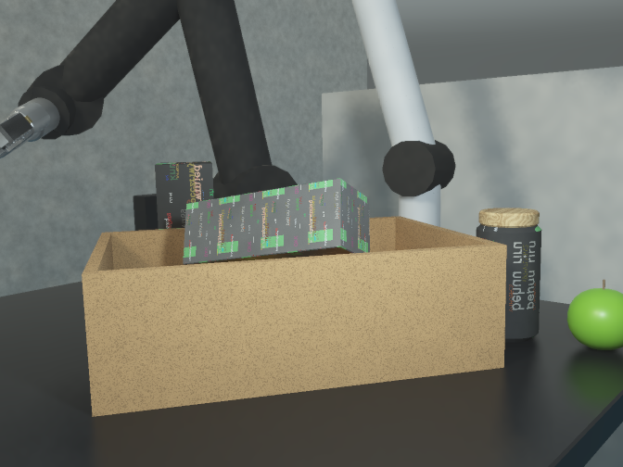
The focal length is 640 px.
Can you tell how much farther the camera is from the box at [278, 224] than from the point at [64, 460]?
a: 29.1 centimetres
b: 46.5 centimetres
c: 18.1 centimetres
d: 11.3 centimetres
c
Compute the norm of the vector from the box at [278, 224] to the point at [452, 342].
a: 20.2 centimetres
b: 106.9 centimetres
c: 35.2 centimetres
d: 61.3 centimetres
a
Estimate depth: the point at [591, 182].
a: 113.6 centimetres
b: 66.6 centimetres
a
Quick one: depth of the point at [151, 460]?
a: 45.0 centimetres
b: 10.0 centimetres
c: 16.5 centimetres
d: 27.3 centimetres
a
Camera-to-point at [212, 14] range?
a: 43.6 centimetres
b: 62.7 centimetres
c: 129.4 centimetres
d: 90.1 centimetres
d
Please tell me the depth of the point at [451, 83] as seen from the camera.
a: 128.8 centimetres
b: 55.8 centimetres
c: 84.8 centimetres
a
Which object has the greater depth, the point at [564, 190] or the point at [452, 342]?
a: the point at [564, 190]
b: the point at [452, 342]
a
